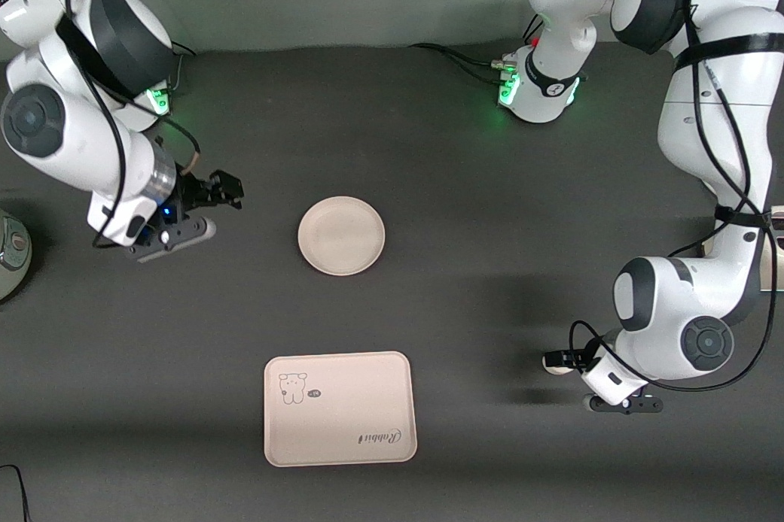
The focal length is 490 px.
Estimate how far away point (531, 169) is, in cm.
118.0
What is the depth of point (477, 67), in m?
1.279
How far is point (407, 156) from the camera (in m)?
1.208
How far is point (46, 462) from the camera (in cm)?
99.3
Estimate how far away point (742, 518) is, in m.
0.903
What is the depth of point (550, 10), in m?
0.942
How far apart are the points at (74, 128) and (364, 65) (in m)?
0.999
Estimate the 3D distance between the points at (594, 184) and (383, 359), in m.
0.654
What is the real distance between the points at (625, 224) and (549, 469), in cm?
57.6
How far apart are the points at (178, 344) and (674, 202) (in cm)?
116.9
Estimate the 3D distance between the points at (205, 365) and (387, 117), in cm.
74.5
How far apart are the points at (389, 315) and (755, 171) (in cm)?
64.2
